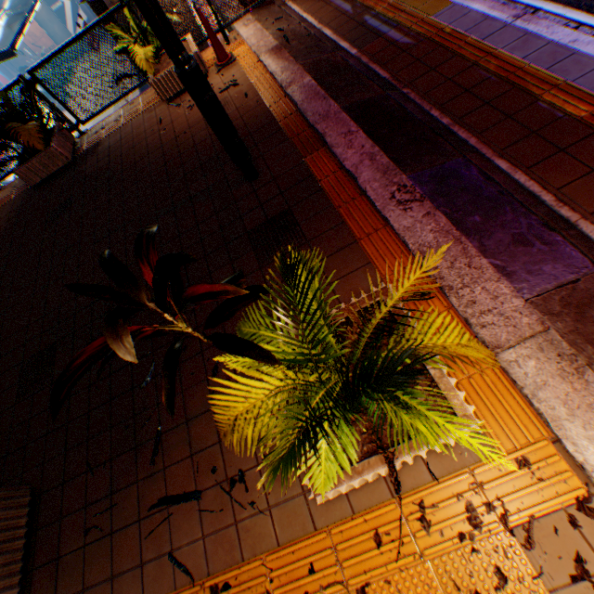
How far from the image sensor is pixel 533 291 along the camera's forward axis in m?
2.17

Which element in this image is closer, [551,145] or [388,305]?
[388,305]

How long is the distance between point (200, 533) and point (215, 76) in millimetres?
6971

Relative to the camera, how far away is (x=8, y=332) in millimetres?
4355

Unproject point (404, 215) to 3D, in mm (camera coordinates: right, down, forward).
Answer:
(1007, -763, 2791)

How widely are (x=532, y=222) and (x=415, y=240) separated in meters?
0.96

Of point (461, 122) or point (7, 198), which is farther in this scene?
point (7, 198)

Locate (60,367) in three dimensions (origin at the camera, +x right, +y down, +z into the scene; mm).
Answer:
(-2894, 858, 3639)

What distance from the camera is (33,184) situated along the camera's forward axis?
6180 mm

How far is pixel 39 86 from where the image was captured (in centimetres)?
2703

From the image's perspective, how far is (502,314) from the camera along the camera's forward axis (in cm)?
214

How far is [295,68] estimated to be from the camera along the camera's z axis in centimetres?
466

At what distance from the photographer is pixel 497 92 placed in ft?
11.0

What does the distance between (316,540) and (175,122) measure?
6.38 metres

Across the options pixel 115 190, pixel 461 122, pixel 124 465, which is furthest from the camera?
pixel 115 190

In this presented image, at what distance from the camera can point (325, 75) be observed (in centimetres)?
439

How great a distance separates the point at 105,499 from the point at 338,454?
254 cm

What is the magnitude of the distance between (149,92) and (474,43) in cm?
622

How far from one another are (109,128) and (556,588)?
8.86m

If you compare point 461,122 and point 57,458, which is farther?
point 461,122

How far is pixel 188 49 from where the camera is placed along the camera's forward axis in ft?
18.5

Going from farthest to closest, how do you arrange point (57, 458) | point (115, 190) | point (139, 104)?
point (139, 104) → point (115, 190) → point (57, 458)

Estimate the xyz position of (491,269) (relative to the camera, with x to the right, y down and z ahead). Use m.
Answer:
(1.51, -0.21, 2.30)
